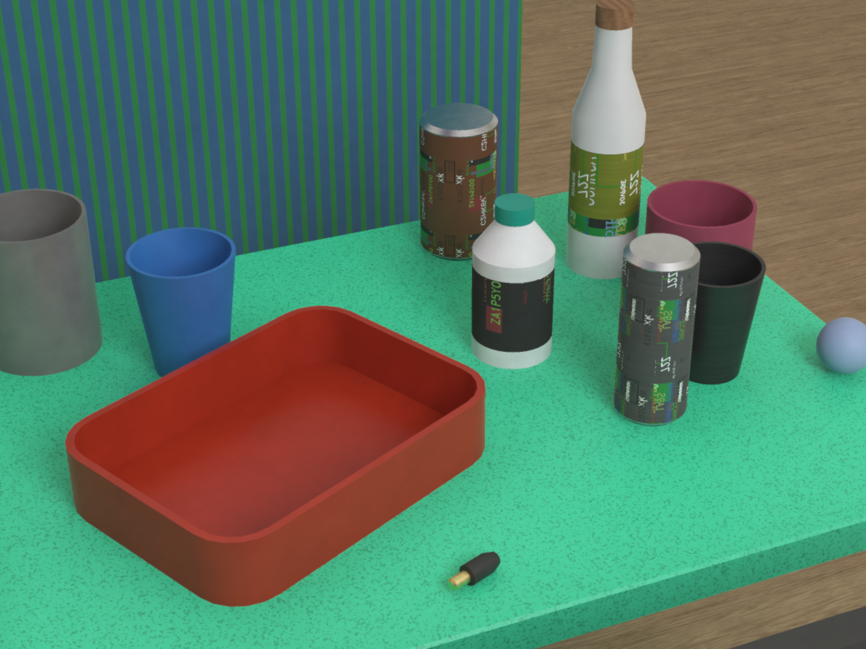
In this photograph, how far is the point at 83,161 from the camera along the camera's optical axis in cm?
158.9

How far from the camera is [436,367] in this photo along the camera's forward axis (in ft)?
3.708

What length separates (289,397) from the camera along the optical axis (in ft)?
3.828

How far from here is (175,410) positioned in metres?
1.118

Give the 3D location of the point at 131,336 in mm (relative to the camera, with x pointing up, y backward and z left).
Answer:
(-9, -1250, 239)

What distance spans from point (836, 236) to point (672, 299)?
6.215 feet

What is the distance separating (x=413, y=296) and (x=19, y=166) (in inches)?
19.43

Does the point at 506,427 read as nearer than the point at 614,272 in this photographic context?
Yes

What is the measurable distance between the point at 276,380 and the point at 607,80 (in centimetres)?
35.4

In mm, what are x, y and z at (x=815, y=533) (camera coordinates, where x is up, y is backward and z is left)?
(-137, -1032, -251)

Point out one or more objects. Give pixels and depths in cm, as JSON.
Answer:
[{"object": "cup", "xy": [183, 302], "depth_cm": 114.3}]

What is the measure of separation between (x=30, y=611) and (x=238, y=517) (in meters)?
0.149

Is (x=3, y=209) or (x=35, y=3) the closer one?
(x=3, y=209)

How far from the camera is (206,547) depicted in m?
0.952

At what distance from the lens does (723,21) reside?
385.9 cm

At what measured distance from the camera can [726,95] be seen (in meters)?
3.455

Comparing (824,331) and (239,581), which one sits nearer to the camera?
(239,581)

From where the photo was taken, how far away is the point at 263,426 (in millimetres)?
1135
